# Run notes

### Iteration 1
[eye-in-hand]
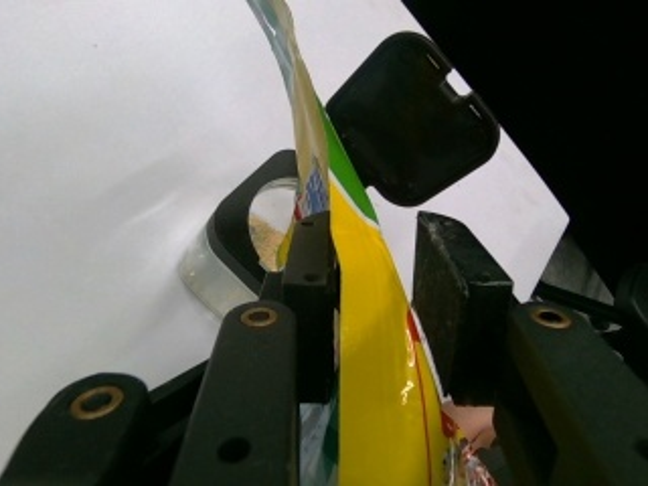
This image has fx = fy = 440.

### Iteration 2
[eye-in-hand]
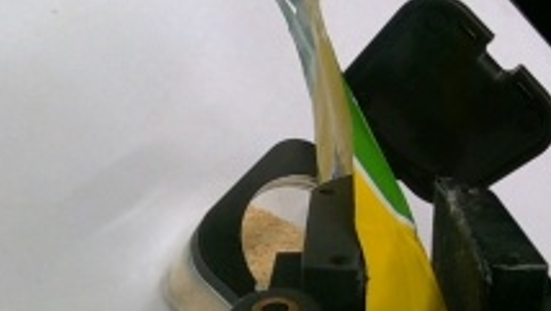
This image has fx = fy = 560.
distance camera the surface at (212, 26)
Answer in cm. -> 34.8 cm.
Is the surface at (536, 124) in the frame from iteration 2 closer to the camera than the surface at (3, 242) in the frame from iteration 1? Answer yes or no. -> Yes.
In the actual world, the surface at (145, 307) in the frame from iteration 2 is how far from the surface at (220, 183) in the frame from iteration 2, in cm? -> 7.6 cm.
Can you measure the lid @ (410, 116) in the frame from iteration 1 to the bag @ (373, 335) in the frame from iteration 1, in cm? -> 15.1 cm.
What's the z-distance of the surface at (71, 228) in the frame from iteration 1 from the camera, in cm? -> 24.6 cm.
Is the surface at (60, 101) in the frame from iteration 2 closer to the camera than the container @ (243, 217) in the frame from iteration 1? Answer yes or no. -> No.
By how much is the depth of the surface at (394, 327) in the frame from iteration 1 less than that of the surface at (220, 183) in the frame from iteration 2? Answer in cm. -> 22.3 cm.
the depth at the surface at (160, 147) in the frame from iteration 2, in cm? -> 30.5 cm.
